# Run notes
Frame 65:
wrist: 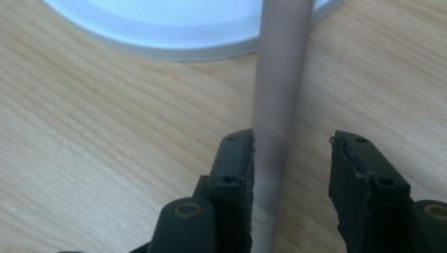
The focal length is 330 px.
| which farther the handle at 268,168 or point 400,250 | the handle at 268,168 |
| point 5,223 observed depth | 15.9 centimeters |
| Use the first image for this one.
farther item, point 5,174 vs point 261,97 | point 5,174 |
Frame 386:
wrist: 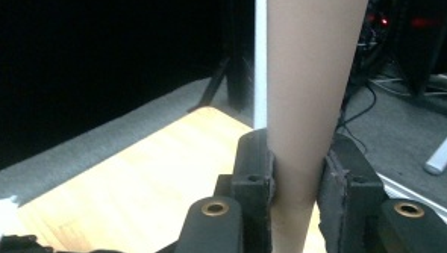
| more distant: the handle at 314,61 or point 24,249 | point 24,249 |
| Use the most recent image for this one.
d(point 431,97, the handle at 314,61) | 204.7 centimeters |
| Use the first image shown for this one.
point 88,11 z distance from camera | 16.8 centimeters |
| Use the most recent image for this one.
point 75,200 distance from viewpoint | 50.8 centimeters |
